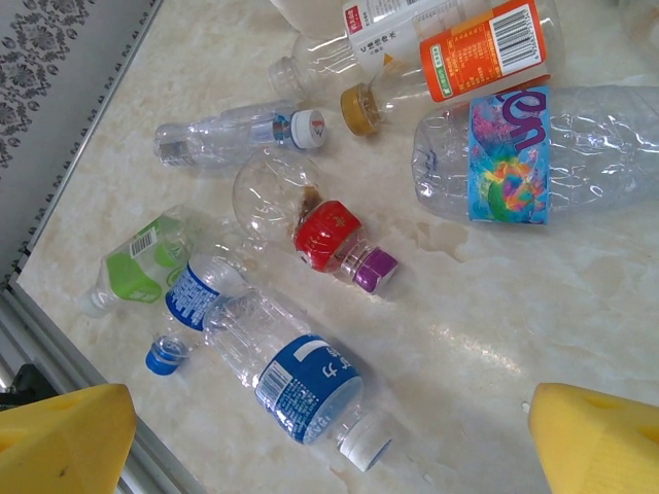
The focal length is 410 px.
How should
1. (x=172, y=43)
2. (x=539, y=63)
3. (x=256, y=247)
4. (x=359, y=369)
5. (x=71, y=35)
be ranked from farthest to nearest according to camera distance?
(x=71, y=35) → (x=172, y=43) → (x=256, y=247) → (x=359, y=369) → (x=539, y=63)

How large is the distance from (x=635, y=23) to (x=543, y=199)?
159 mm

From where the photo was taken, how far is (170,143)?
400 millimetres

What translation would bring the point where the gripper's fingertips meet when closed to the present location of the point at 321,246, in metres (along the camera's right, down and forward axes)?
(-0.006, -0.039, 0.203)

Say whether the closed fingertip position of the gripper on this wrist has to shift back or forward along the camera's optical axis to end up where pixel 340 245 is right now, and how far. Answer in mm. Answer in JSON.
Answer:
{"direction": "forward", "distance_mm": 201}

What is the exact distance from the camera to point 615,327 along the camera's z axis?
0.802 ft

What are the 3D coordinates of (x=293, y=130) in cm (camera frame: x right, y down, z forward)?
(-3.1, -10.5, 35.1)

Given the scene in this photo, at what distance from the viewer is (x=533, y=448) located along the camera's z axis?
248 millimetres

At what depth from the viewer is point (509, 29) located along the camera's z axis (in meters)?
0.258

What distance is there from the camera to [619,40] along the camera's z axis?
0.934 ft

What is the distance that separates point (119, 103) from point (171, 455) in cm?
45.8

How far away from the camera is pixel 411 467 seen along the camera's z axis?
276mm

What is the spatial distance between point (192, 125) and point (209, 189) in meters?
0.068

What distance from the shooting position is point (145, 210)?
472 mm

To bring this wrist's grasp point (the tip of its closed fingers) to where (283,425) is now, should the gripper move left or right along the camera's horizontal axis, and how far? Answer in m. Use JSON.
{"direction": "left", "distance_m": 0.031}

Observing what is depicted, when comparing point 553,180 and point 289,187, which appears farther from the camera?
point 289,187

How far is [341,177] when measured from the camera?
361 millimetres

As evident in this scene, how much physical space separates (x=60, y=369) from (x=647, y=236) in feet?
1.918

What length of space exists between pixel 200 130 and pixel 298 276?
17.4cm

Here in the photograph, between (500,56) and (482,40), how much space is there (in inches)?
0.64

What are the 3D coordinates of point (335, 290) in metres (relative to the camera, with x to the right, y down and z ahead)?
(0.004, 0.033, 0.336)

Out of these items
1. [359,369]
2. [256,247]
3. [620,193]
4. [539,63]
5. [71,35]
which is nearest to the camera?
[620,193]

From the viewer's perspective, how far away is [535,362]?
25.9 centimetres

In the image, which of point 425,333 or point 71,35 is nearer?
point 425,333

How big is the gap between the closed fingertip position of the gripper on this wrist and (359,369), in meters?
0.224

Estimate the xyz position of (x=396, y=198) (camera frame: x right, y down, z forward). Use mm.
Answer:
(55, -44, 331)
